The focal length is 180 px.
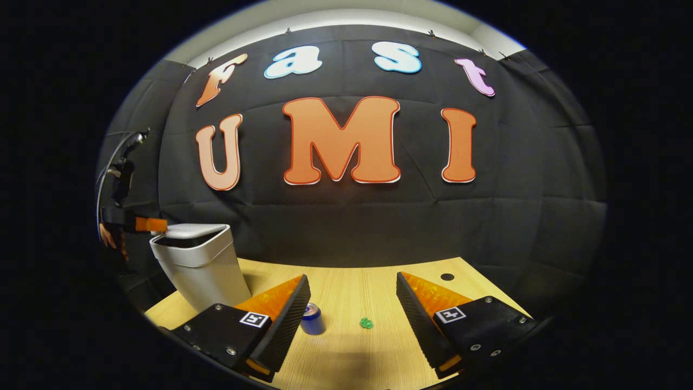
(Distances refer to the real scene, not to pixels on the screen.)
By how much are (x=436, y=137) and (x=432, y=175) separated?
0.210 meters

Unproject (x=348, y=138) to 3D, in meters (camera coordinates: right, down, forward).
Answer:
(0.004, -0.281, 0.680)

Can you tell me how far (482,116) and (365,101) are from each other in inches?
27.88

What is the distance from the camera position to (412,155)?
0.719 metres

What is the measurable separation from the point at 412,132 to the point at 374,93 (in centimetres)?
26.9

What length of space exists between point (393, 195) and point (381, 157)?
19.9 centimetres

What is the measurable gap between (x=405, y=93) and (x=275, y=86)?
61.3 cm

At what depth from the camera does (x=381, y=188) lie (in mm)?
747

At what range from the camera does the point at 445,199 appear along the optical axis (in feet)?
2.525

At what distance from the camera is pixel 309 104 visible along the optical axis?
0.631 metres

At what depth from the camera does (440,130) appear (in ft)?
2.265

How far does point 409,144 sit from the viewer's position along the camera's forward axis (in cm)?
70.7

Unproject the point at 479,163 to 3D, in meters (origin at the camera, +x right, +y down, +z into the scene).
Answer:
(0.715, -0.221, 0.729)

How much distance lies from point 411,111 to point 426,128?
114 mm

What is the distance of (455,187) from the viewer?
0.756 metres

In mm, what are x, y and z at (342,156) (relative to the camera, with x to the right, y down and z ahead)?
(-18, -201, 699)

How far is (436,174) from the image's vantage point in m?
0.741

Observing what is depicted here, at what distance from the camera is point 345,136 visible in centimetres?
67.7
